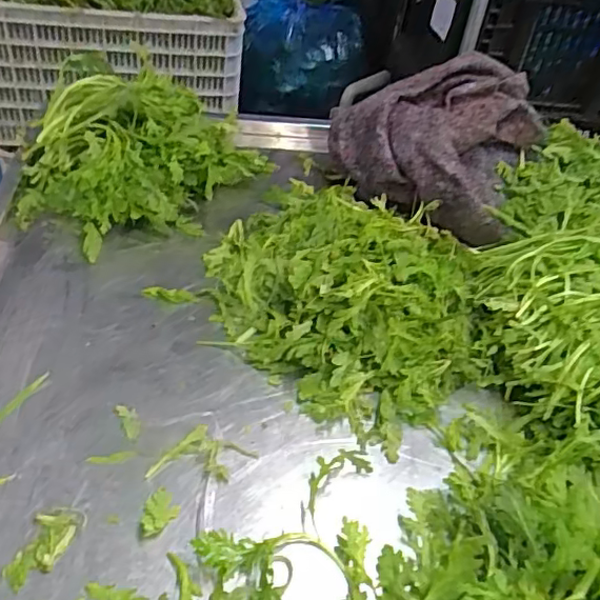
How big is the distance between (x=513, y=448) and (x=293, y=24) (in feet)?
4.50

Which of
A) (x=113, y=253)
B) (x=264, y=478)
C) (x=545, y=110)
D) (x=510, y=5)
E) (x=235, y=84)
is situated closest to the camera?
(x=264, y=478)

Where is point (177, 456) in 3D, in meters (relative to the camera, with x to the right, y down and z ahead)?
(-0.092, 0.117, 0.463)

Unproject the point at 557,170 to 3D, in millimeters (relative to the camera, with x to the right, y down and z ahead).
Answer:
(302, -153, 727)

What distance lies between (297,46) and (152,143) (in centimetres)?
105.1

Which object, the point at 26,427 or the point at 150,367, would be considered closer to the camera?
the point at 26,427

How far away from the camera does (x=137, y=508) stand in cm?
43.0

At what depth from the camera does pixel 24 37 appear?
4.321ft

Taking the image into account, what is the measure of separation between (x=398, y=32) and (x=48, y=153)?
2.250ft

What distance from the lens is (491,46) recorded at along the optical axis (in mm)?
808

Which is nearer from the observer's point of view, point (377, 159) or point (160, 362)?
point (160, 362)

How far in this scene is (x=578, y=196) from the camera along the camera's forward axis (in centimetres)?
69.6

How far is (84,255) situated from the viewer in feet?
2.03

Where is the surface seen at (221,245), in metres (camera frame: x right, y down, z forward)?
(-0.083, -0.057, 0.652)

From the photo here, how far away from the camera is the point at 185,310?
0.58 metres

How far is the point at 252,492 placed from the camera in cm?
45.2

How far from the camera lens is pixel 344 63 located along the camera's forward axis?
5.239ft

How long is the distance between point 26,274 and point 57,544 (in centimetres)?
28.2

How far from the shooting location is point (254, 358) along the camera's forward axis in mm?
541

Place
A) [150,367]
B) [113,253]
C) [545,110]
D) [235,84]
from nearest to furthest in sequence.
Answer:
[150,367] < [113,253] < [545,110] < [235,84]

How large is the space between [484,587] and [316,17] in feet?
5.12

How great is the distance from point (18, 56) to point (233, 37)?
0.47 m

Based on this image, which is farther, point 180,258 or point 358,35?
point 358,35
